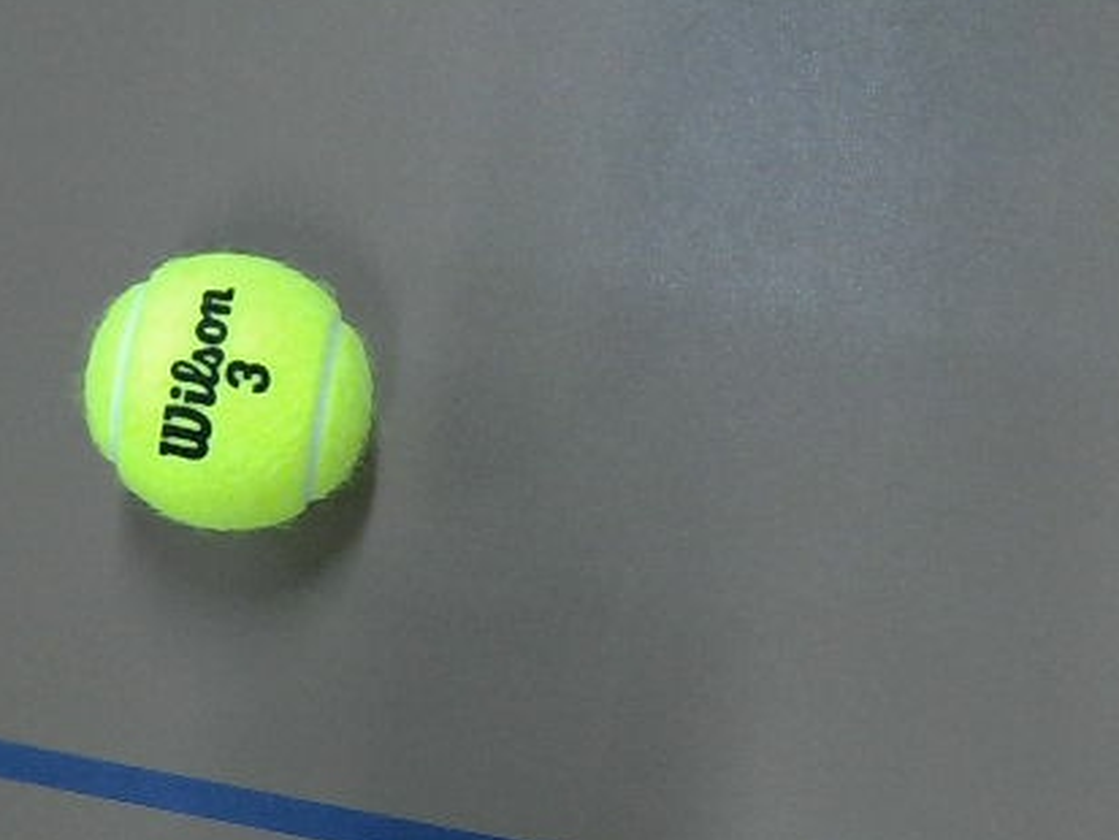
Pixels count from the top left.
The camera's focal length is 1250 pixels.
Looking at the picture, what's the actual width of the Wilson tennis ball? roughly 6.5 centimetres
